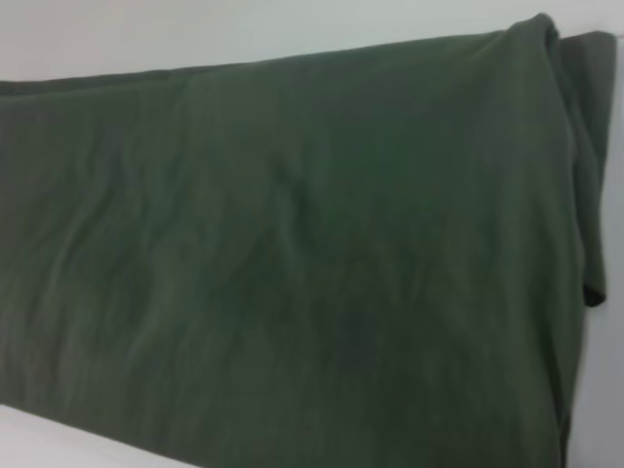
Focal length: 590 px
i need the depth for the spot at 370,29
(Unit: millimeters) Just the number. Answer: 379
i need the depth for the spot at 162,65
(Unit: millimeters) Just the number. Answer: 431
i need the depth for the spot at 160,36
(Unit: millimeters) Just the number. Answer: 439
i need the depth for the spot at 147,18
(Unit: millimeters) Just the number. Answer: 454
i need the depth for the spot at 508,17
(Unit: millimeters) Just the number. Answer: 346
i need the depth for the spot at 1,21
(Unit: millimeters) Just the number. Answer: 533
